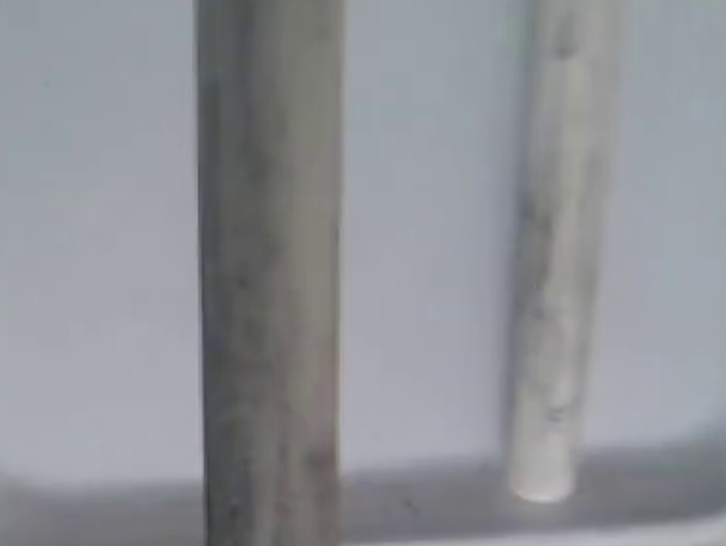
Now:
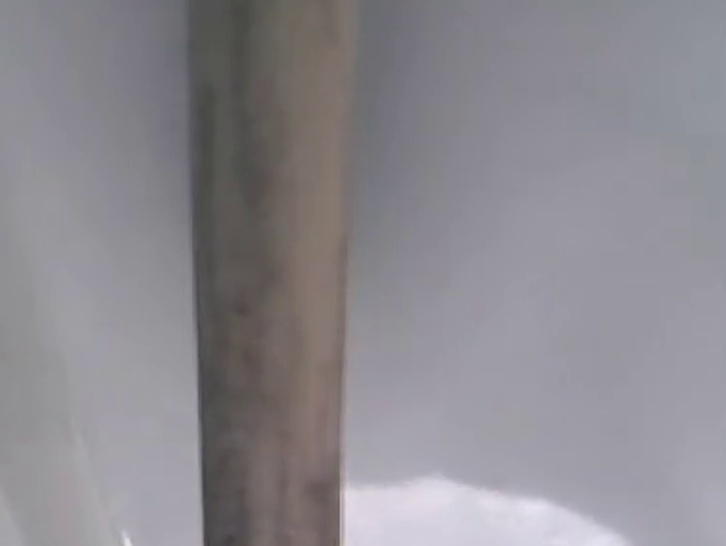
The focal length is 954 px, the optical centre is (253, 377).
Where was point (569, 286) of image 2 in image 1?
hidden
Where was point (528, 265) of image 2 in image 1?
hidden
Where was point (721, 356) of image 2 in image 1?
[384, 278]
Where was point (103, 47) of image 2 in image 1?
out of view
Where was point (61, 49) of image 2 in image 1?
out of view
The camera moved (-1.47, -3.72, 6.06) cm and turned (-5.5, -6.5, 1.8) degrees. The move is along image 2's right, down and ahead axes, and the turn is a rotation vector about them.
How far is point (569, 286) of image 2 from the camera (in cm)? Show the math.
Match in image 1: hidden, so can't triangulate
Depth ≈ 12.7 cm
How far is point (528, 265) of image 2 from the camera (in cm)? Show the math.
Match in image 1: hidden, so can't triangulate
Depth ≈ 12.6 cm
